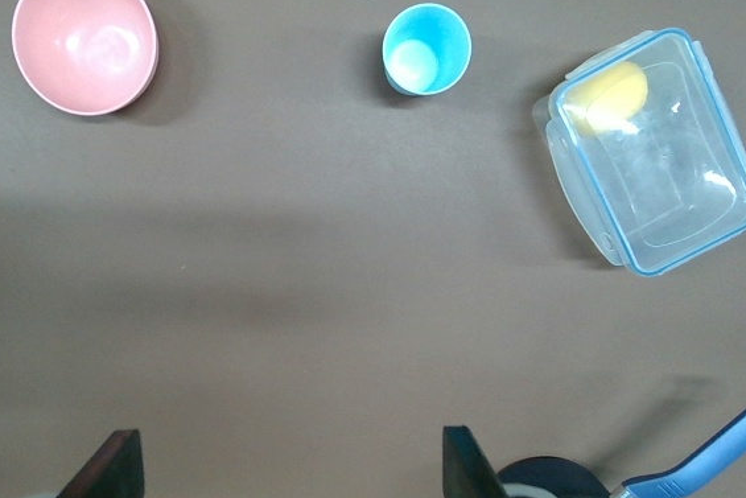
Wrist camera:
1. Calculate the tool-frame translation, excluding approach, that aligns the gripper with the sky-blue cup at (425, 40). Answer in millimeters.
112 right; 225 up
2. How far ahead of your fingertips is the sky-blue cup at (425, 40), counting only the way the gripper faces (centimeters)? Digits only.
37.0
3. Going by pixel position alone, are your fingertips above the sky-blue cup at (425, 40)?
no
